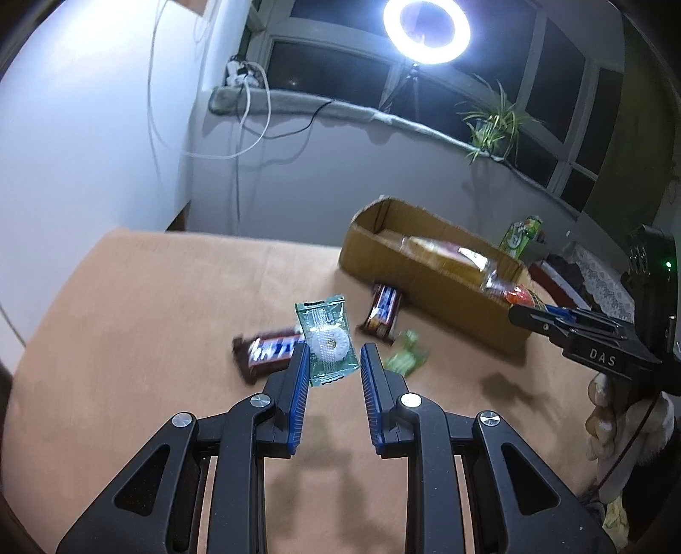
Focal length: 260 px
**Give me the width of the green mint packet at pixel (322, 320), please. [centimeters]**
about 2.0 centimeters

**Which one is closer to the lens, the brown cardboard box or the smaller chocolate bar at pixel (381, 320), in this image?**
the smaller chocolate bar

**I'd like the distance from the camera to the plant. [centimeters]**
about 56.6 centimeters

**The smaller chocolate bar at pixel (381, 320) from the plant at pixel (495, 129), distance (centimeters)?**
about 72.0 centimeters

